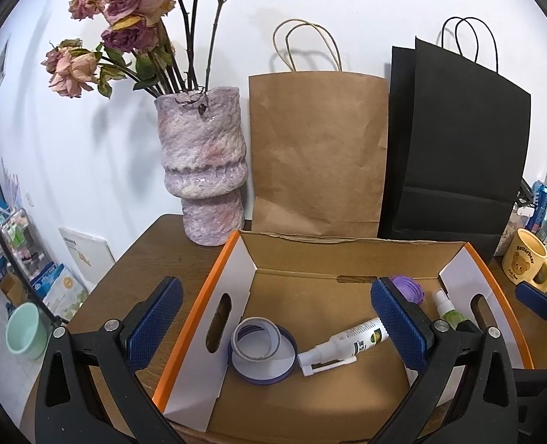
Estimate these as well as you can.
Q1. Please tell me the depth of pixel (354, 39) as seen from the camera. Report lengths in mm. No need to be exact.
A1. 237

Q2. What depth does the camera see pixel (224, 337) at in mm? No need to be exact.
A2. 190

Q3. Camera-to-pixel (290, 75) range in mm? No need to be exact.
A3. 255

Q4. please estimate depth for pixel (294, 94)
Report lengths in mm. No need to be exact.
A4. 265

